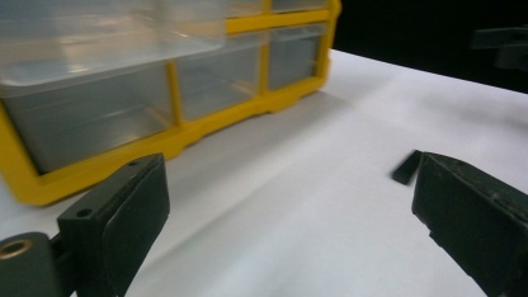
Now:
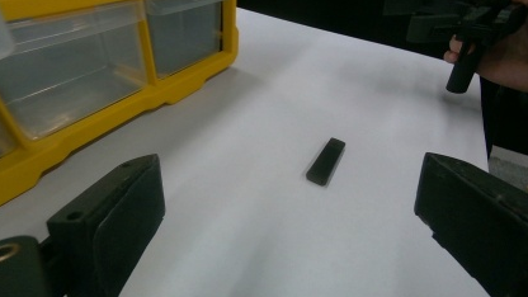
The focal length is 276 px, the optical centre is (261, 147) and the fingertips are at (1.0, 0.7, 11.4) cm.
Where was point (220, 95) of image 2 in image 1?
[311, 110]
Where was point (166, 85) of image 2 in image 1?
[271, 97]
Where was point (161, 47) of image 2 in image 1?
[272, 67]
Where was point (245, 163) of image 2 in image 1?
[335, 160]
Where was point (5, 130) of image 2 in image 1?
[172, 112]
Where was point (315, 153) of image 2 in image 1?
[399, 159]
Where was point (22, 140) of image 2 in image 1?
[180, 120]
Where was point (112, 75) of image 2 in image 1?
[230, 87]
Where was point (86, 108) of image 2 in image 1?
[216, 106]
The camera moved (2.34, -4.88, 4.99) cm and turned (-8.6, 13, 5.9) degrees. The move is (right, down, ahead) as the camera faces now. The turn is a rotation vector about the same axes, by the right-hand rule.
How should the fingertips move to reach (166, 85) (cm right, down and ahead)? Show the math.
In image 1: (271, 97)
Lens distortion: small
Without the rotation = (271, 97) rotated by (8.6, -13, -5.9) degrees = (199, 54)
Disparity in x = 199 - 166 = 33 px
Pixels from centre = 199 - 261 = -62 px
Depth = (focal length * move right - pixels from centre * move ahead) / disparity = (276 * 2.34 - (-62) * 4.99) / 33 = (645.84 - (-309.38)) / 33 = 955.22 / 33 = 28.9 cm
Right of the camera = (x - centre x) * depth / focal length = (166 - 261) * 28.9 / 276 = -9.9 cm
Down from the camera = (y - centre y) * depth / focal length = (85 - 147) * 28.9 / 276 = -6.5 cm
From the fingertips = (right, down, depth) - fingertips = (-9.9, -6.5, 28.9) - (1.0, 0.7, 11.4) = (-10.9, -7.2, 17.5) cm
Between the fingers? no
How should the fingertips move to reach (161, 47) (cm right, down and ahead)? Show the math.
In image 1: (272, 67)
Lens distortion: small
Without the rotation = (272, 67) rotated by (8.6, -13, -5.9) degrees = (196, 20)
Disparity in x = 196 - 161 = 35 px
Pixels from centre = 196 - 261 = -65 px
Depth = (focal length * move right - pixels from centre * move ahead) / disparity = (276 * 2.34 - (-65) * 4.99) / 35 = (645.84 - (-324.35)) / 35 = 970.19 / 35 = 27.7 cm
Right of the camera = (x - centre x) * depth / focal length = (161 - 261) * 27.7 / 276 = -10.0 cm
Down from the camera = (y - centre y) * depth / focal length = (47 - 147) * 27.7 / 276 = -10.0 cm
From the fingertips = (right, down, depth) - fingertips = (-10.0, -10.0, 27.7) - (1.0, 0.7, 11.4) = (-11.0, -10.7, 16.3) cm
Between the fingers? no
